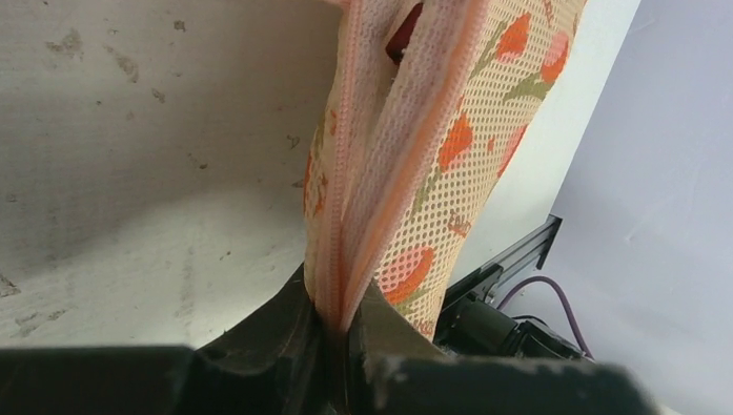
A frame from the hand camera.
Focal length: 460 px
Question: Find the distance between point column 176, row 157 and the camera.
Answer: 0.158 m

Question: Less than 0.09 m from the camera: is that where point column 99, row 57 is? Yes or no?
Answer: No

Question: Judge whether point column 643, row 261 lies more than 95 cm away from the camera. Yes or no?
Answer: No

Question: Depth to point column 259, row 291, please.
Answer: 0.225 m

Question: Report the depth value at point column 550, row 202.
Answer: 0.623 m

